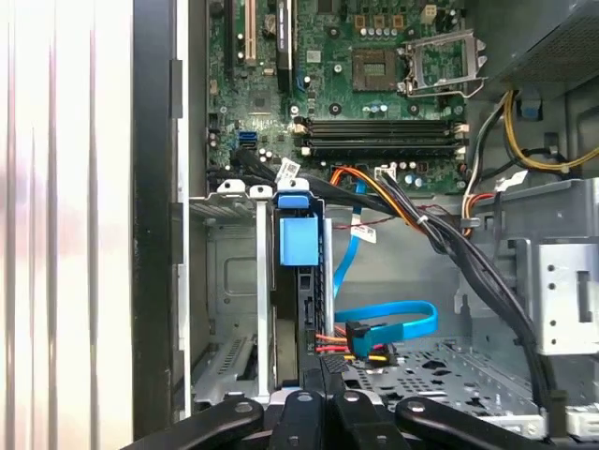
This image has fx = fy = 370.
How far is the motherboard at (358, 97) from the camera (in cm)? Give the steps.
Physical span: about 24.1 cm
Endpoints: (209, 97), (463, 97)
Span in the image = 463 - 209 = 254 px
Distance = focal length * physical span / span in the image = 370 * 24.1 / 254 = 35.1 cm
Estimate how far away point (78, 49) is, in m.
0.366
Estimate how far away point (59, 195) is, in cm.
35.8
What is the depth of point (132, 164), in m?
0.188
